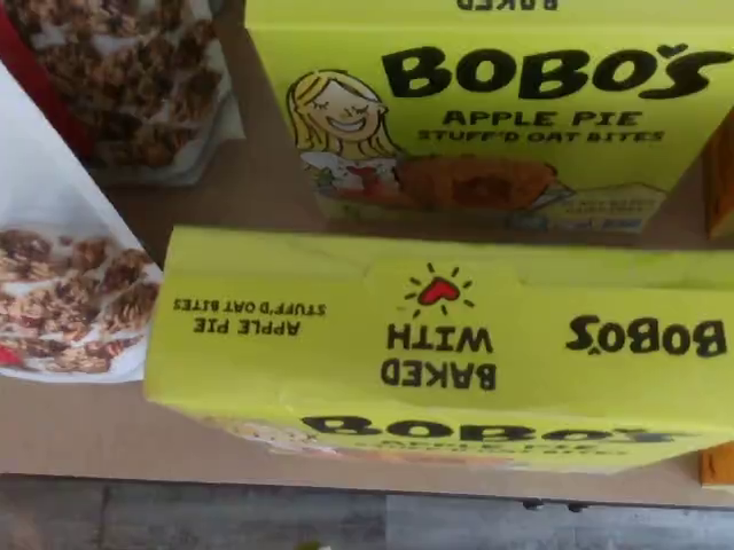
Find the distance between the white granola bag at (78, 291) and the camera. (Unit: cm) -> 25.6 cm
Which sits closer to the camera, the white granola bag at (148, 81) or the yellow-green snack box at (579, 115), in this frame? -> the yellow-green snack box
